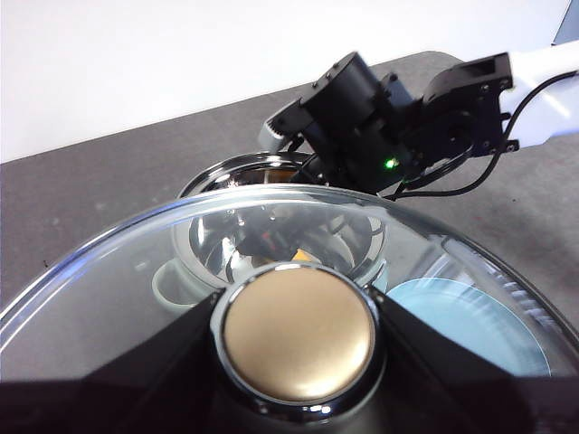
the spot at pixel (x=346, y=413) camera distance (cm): 8.7
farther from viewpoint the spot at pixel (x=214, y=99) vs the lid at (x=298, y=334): spot at pixel (x=214, y=99)
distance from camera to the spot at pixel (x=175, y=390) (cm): 8.7
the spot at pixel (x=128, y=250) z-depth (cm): 18.5
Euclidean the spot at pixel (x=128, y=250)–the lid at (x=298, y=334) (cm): 11.8
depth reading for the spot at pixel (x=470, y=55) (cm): 127.3
